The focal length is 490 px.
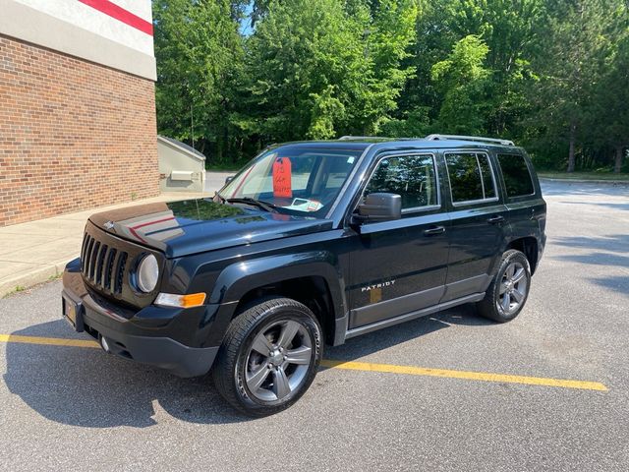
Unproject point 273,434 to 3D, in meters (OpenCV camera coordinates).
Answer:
(-0.25, 1.20, 2.97)

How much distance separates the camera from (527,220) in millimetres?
4918

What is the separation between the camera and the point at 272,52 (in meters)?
34.9

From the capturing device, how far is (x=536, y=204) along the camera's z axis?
16.7 ft

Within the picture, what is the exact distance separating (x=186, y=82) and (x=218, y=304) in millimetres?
37412

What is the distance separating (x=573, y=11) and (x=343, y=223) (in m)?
34.1

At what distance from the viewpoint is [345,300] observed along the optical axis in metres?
3.46

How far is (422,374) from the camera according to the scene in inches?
149

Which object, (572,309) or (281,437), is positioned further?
(572,309)

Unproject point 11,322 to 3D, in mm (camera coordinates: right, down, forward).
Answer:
(-2897, 822, 4688)

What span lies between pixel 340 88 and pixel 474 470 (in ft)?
107

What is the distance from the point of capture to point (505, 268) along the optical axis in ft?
15.6

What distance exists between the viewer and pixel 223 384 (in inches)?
117

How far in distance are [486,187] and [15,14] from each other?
28.7 feet

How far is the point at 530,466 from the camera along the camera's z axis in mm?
2686

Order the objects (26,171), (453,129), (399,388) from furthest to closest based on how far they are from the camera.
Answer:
(453,129), (26,171), (399,388)

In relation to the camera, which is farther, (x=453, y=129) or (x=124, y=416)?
(x=453, y=129)

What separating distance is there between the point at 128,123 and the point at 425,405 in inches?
441

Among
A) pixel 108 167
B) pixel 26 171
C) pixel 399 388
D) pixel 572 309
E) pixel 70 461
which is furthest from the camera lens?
pixel 108 167

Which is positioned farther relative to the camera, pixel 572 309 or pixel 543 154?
pixel 543 154

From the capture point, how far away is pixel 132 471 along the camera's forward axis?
2.59 m

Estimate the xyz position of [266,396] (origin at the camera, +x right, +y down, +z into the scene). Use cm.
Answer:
(-31, 104, 317)

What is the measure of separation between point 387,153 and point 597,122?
29345 mm
